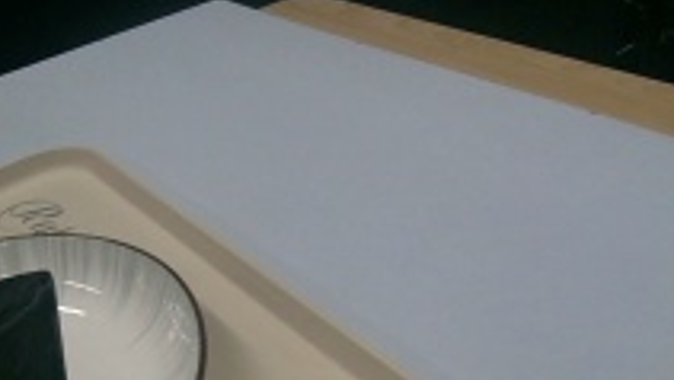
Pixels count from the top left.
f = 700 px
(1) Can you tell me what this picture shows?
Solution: A beige tray with a shiny, dark-rimmed white bowl on it sits on a pale surface, with a dark object at the lower left and a light wooden strip along the far edge.
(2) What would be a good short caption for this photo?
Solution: White bowl on a beige tray
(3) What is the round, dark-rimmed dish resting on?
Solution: On the beige tray.
(4) closest to cam between pixel (237, 113) and the plate at pixel (110, 333)? Tell me briefly.
Solution: The plate at pixel (110, 333) is in front.
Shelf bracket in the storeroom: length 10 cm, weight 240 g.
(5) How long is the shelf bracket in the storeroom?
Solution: The shelf bracket is 10 cm long.
(6) How far away from the viewer does pixel (269, 352) sit? A rough figure will do. Tell me briefly.
Solution: About 10 inches.
